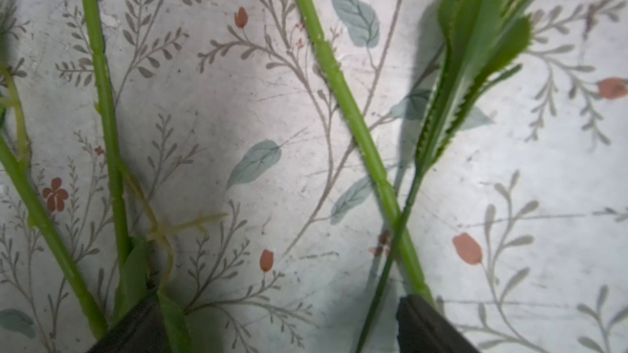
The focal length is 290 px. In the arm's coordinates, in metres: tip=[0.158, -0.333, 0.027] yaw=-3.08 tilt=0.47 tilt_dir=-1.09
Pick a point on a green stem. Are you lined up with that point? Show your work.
Green stem: pixel (13, 168)
Spot straight below the gripper: (286, 283)
Gap right in the picture: about -0.117 m
Gap up in the picture: about 0.040 m
Picture right, in the arm's axes = (cos(yaw), sin(yaw)) = (cos(-3.08), sin(-3.08)) = (-0.998, -0.062)
Picture up, in the arm's axes = (-sin(yaw), cos(yaw)) = (0.062, -0.998)
Move = gap right * picture right + gap up * picture up = -0.117 * (-0.998, -0.062) + 0.040 * (0.062, -0.998) = (0.119, -0.033) m
New position = tip + move = (0.158, -0.333) + (0.119, -0.033) = (0.277, -0.366) m
Length of the move = sqrt(0.119^2 + (-0.033)^2) = 0.123 m
Lined up (within 0.02 m)? 0.123 >= 0.02, so no
